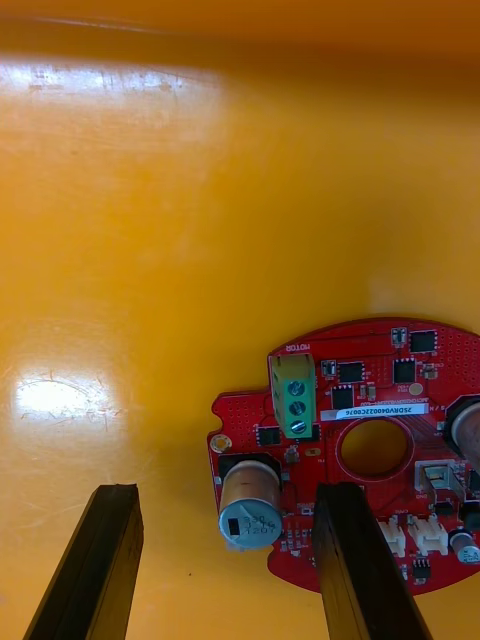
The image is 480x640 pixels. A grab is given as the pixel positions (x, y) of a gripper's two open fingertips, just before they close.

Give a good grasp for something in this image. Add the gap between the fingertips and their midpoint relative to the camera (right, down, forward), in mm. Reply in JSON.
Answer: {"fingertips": [[230, 388], [353, 390]], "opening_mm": 32, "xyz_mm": [16, 21, 104]}

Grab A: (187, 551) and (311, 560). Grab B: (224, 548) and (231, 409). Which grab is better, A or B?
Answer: B

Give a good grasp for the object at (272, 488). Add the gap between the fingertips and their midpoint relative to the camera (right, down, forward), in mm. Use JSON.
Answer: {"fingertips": [[184, 482], [318, 489]], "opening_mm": 39, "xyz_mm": [6, 51, 113]}

